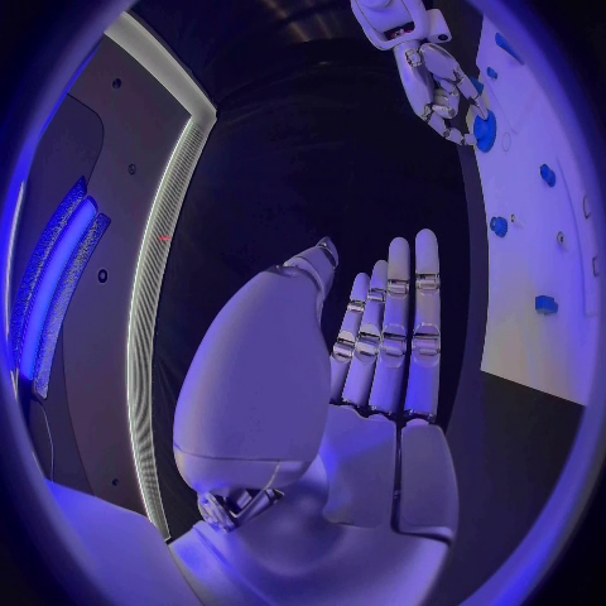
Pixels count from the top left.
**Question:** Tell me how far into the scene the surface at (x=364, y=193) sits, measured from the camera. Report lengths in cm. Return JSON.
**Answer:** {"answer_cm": 59.1}

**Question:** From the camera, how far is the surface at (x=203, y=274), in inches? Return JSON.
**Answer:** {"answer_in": 31.8}

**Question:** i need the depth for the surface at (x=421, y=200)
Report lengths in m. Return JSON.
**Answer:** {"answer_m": 0.510}

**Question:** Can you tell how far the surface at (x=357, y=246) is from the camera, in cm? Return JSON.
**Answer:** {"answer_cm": 58.3}

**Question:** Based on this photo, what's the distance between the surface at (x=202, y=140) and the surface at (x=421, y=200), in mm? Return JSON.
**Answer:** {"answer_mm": 1581}

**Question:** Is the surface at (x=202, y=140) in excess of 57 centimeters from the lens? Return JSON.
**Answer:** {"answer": true}

